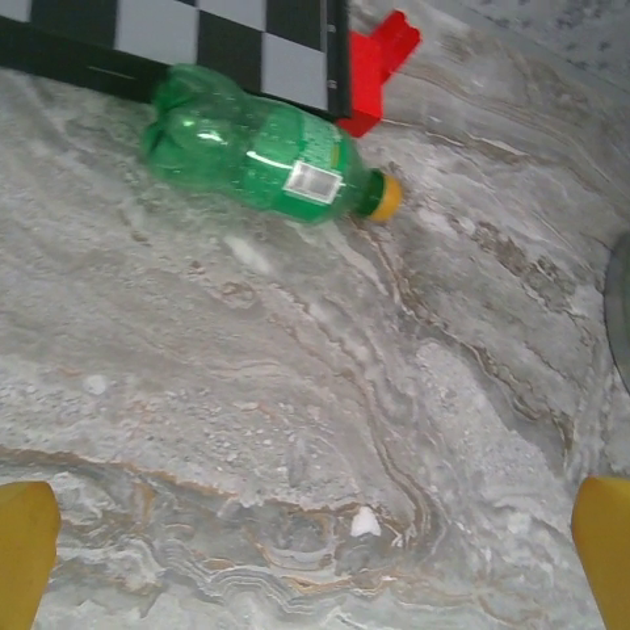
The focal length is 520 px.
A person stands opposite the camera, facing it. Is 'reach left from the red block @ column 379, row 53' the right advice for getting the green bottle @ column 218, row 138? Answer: No
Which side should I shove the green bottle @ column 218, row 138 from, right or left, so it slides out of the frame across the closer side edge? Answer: Right
